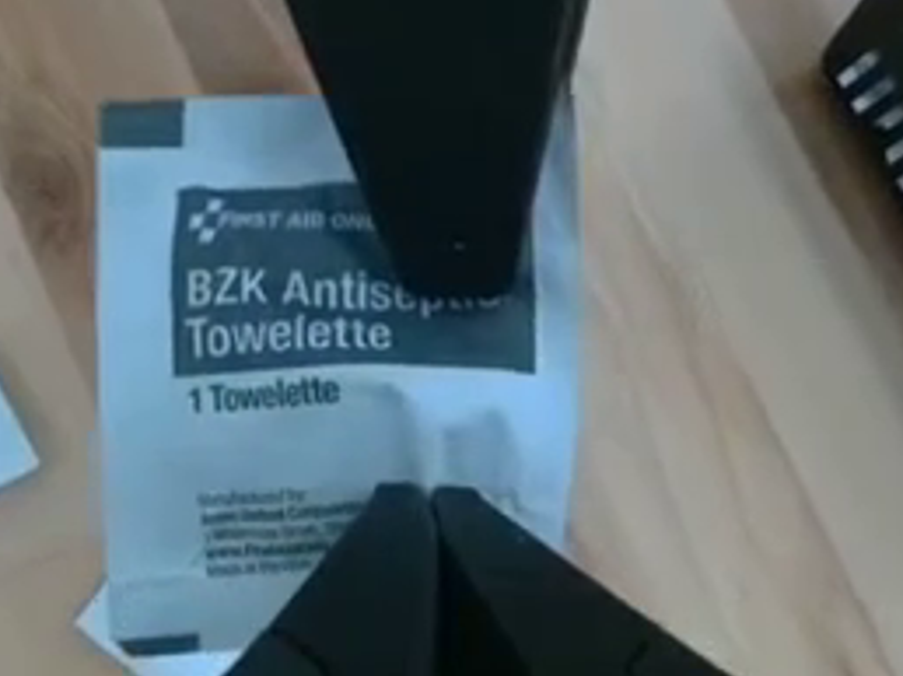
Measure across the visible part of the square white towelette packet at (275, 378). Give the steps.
Physical size ≈ 4.7 cm
Opposite edges: (103, 378), (575, 378)
Size in pixels = 575 - 103 = 472 px
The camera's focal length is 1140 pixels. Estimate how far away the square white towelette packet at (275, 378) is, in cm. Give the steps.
Distance from the camera = focal length * physical size / size in pixels = 1140 * 4.7 / 472 = 11.4 cm
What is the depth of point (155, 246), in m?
0.113
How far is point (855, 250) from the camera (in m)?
0.261
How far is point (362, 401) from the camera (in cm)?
11.2
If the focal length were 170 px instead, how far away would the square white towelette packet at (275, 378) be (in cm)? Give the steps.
Distance from the camera = focal length * physical size / size in pixels = 170 * 4.7 / 472 = 1.7 cm
